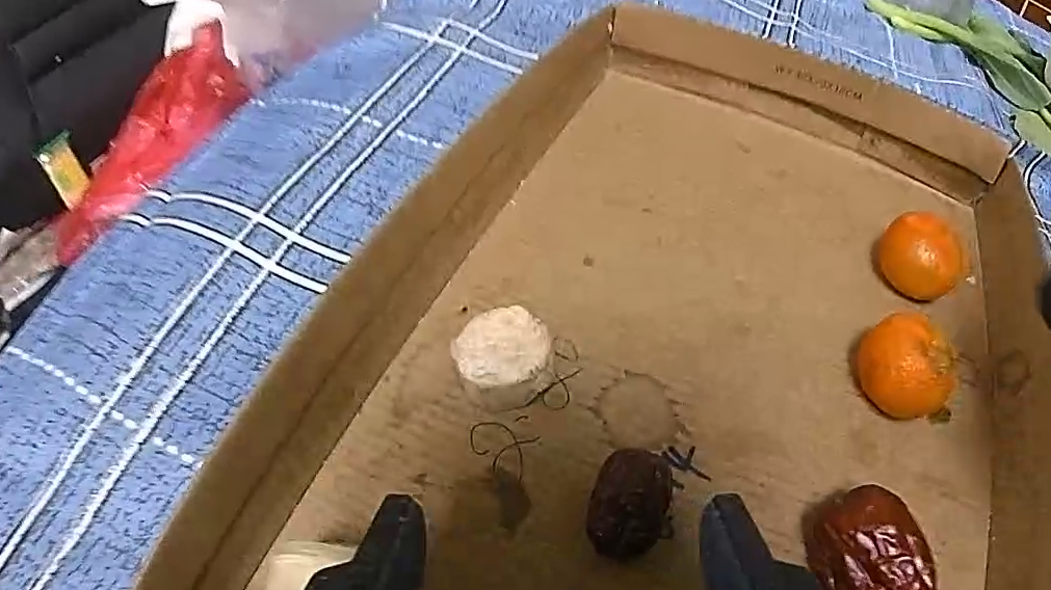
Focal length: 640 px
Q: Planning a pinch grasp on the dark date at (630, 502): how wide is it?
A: 2.1 centimeters
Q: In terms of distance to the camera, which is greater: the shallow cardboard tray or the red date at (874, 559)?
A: the shallow cardboard tray
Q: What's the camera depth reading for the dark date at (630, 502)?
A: 14.7 centimeters
